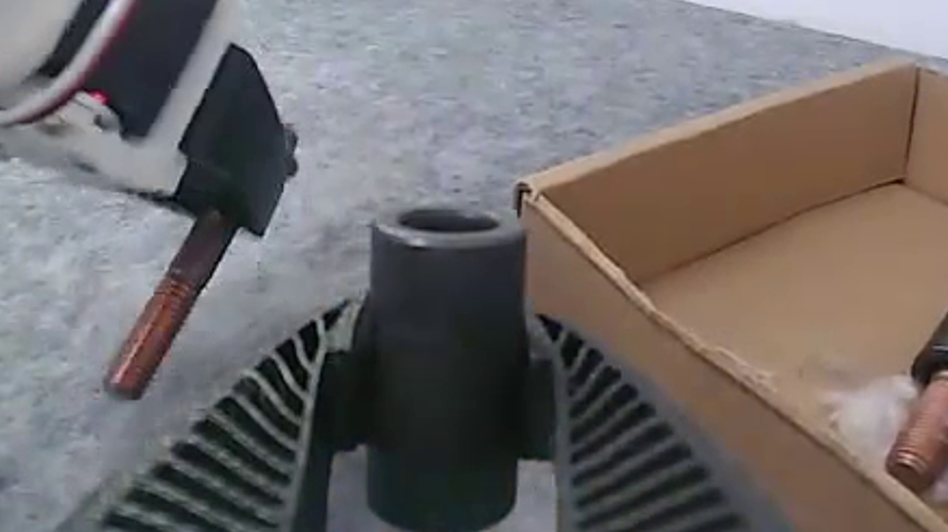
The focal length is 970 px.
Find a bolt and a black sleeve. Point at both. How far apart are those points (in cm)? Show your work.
Bolt: pixel (174, 306), depth ~ 21.7 cm
Black sleeve: pixel (442, 394), depth ~ 11.5 cm
Gap in the image plane ~ 6.6 cm
Depth gap = 21.7 - 11.5 = 10.2 cm
Distance = sqrt(gap in the image plane**2 + depth gap**2) = sqrt(6.6**2 + 10.2**2) = 12.1 cm
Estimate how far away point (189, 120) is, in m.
0.205
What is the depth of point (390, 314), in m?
0.116
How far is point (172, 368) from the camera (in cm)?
23.6
